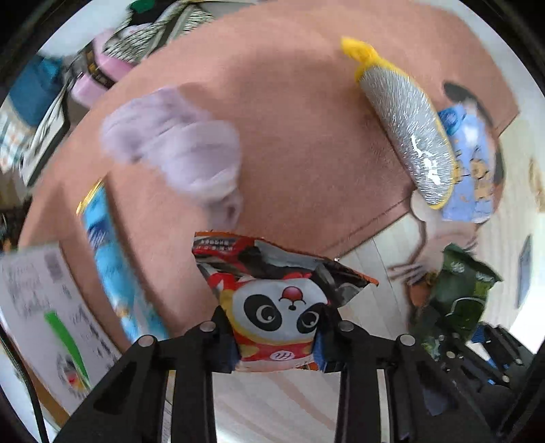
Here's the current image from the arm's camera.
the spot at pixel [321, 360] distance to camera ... 3 in
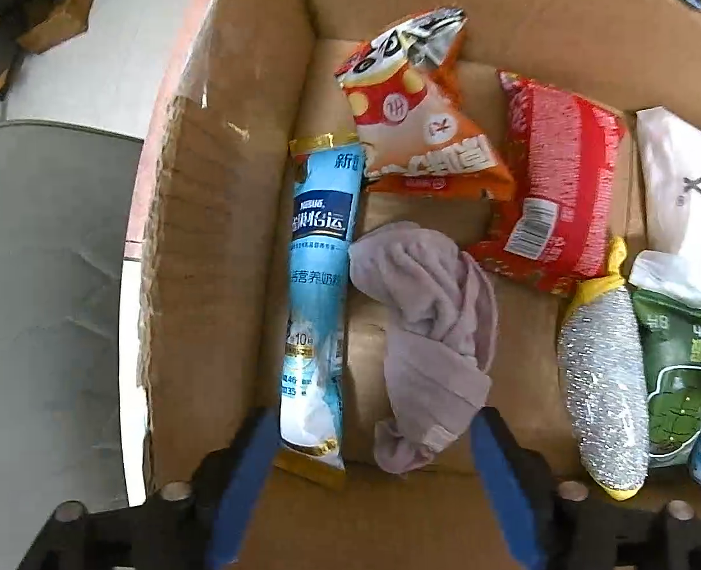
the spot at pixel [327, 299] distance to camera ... 7 in
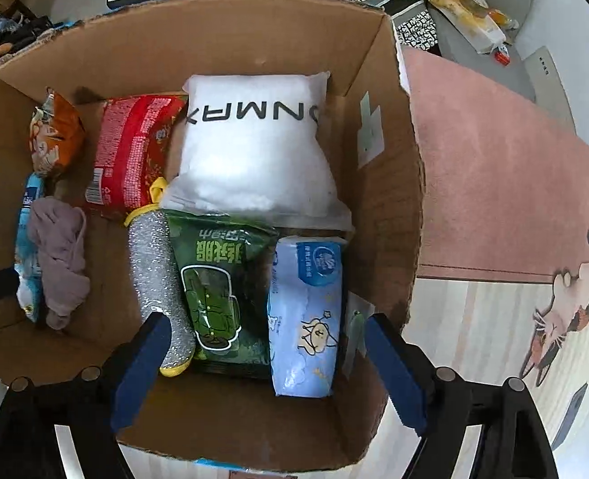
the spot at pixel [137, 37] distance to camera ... 5 in
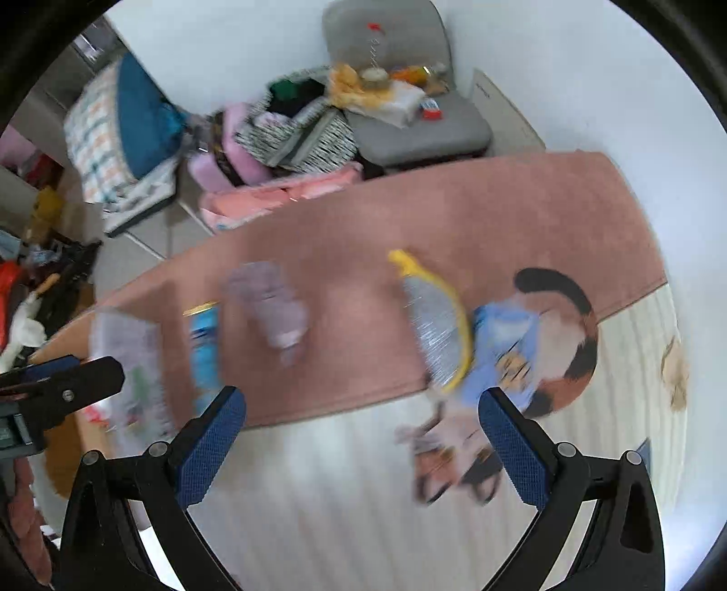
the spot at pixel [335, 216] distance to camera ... 12 in
